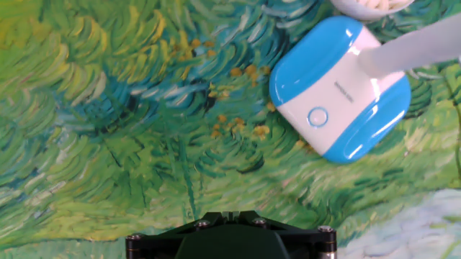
Q1. Suppose the picture is rotated 270 degrees counterclockwise. Is the white bowl located at (367,13) then in the top or bottom half?
A1. bottom

Q2. Is the left half of the image free of the button located at (318,116)?
A2. yes

Q3. To slide the button located at (318,116) toward the centre of the photo, which side of it should I push, right or left?
A3. right

